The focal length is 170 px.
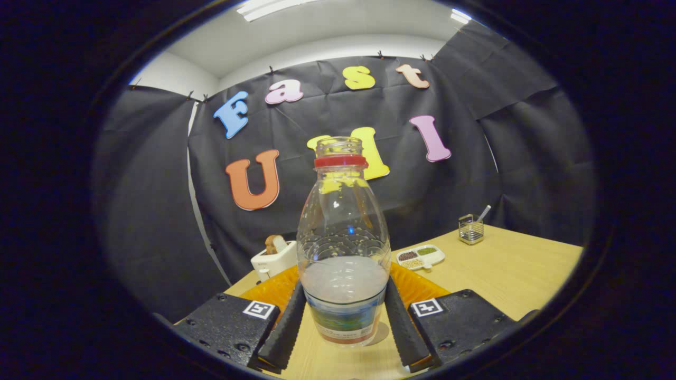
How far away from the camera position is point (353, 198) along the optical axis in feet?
0.298

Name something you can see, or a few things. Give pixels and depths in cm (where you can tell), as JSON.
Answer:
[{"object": "wooden table", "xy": [507, 269]}, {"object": "clear plastic bottle", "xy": [343, 248]}, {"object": "orange ribbed coaster", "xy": [417, 287], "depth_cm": 8.8}, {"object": "small clear holder", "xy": [470, 228]}, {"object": "white toaster", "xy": [272, 258], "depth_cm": 46.9}]

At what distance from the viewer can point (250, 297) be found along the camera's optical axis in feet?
0.252

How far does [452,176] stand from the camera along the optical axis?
77.7 centimetres

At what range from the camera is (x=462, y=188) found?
0.773 m

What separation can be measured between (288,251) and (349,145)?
538 millimetres

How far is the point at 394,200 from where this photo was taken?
0.767 meters

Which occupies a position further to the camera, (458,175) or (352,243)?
(458,175)

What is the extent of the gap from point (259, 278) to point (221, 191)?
551mm

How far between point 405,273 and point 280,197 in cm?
75.0

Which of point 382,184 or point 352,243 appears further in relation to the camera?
point 382,184

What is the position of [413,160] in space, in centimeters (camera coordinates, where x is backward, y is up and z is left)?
(-78.0, 20.5, -34.2)

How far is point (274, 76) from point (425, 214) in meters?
1.354

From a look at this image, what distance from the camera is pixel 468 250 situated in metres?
0.450

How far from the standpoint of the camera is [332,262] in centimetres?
8.5

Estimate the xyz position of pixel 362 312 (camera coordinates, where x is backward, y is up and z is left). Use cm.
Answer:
(-8.4, -8.3, -1.2)

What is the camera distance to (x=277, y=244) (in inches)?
21.96

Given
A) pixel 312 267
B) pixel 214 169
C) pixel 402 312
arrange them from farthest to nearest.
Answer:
pixel 214 169 → pixel 312 267 → pixel 402 312
